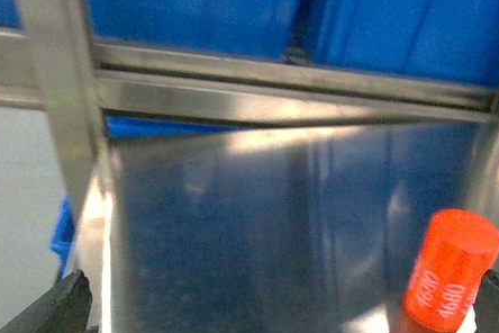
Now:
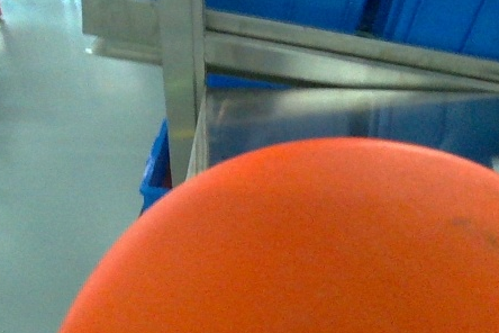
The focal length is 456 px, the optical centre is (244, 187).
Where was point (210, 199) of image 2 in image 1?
moved
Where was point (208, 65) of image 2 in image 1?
[106, 110]
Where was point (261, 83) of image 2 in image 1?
[174, 125]
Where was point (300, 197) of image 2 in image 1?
moved
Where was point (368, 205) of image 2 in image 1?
moved
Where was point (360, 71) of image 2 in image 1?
[291, 105]
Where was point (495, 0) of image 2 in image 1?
[437, 15]
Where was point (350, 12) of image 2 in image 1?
[274, 33]
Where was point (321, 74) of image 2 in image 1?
[246, 112]
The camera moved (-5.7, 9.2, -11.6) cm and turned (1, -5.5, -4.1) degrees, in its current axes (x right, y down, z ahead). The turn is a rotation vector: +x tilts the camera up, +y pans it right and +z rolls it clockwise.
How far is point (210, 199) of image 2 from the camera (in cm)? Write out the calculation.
Same point in image 1: it moved, so can't triangulate
Depth ≈ 8.2 cm
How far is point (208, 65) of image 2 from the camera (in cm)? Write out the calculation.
Same point in image 1: (106, 110)
Lens distortion: small
Corrected for the turn = (106, 110) rotated by (-1, 5.5, 4.1) degrees = (158, 112)
Shift in x = 158 - 208 = -50 px
Pixels from centre = 158 - 244 = -86 px
Depth = (focal length × move right - pixels from centre × move ahead) / shift = (456 × (-5.7) - (-86) × (-11.6)) / (-50) = (-2599.2 - 997.6) / (-50) = -3596.8 / (-50) = 71.9 cm
